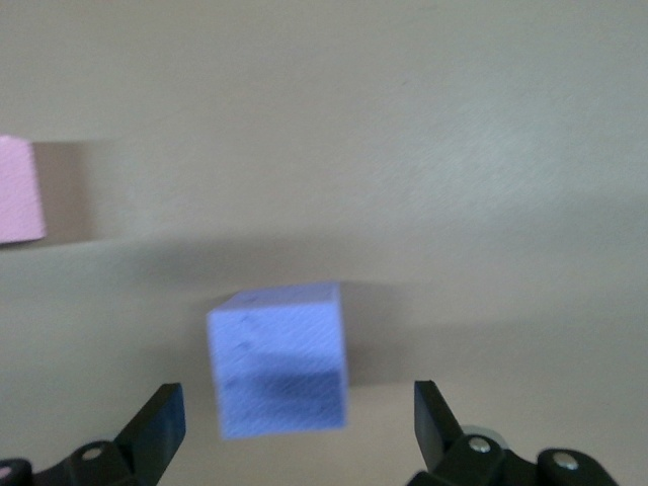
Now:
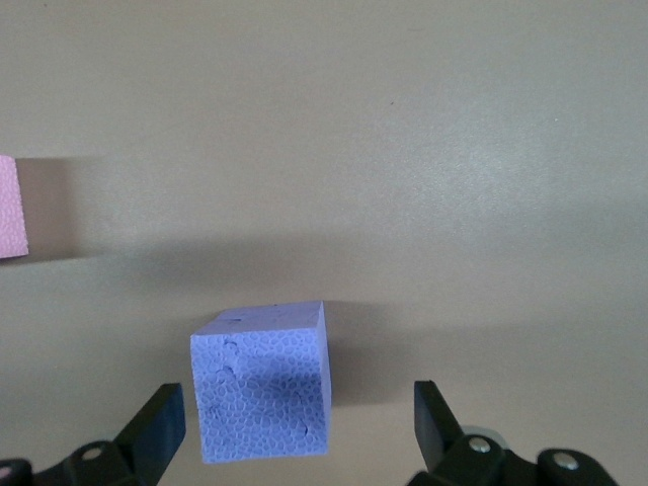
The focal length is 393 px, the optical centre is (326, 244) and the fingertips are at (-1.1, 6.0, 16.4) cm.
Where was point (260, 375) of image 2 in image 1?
[278, 351]
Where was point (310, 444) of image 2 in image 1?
[327, 420]
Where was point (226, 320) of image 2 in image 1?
[242, 299]
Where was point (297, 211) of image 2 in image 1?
[311, 190]
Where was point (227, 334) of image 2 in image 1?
[245, 310]
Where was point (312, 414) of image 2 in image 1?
[329, 390]
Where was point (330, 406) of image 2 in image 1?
[346, 382]
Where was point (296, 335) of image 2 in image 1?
[312, 312]
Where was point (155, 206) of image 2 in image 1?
[168, 188]
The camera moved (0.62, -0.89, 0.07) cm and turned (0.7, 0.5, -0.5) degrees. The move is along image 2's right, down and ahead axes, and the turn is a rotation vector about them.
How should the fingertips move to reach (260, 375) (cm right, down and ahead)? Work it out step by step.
Same point in image 1: (278, 351)
Lens distortion: small
Without the rotation = (278, 351) rotated by (-0.7, -0.5, 0.5) degrees = (273, 356)
Parallax in y = 356 - 375 = -19 px
Pixels from centre = 356 - 244 = 112 px
Depth = (focal length * move down - pixels from centre * move ahead) / parallax = (393 * (-0.89) - 112 * 0.07) / (-19) = (-349.77 - 7.84) / (-19) = -357.61 / (-19) = 18.8 cm
Right of the camera = (x - centre x) * depth / focal length = (260 - 326) * 18.8 / 393 = -3.2 cm
Down from the camera = (y - centre y) * depth / focal length = (375 - 244) * 18.8 / 393 = 6.3 cm
Offset = (right, down, depth) - fingertips = (-3.2, 6.3, 18.8) - (-1.1, 6.0, 16.4) = (-2.1, 0.3, 2.4) cm
Would closing now pinch that exact spot? no
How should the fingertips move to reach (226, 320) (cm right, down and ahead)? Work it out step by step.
Same point in image 1: (242, 299)
Lens distortion: small
Without the rotation = (242, 299) rotated by (-0.7, -0.5, 0.5) degrees = (238, 303)
Parallax in y = 303 - 320 = -17 px
Pixels from centre = 303 - 244 = 59 px
Depth = (focal length * move down - pixels from centre * move ahead) / parallax = (393 * (-0.89) - 59 * 0.07) / (-17) = (-349.77 - 4.13) / (-17) = -353.9 / (-17) = 20.8 cm
Right of the camera = (x - centre x) * depth / focal length = (226 - 326) * 20.8 / 393 = -5.3 cm
Down from the camera = (y - centre y) * depth / focal length = (320 - 244) * 20.8 / 393 = 4.0 cm
Offset = (right, down, depth) - fingertips = (-5.3, 4.0, 20.8) - (-1.1, 6.0, 16.4) = (-4.2, -2.0, 4.4) cm
Would closing now pinch that exact spot? no
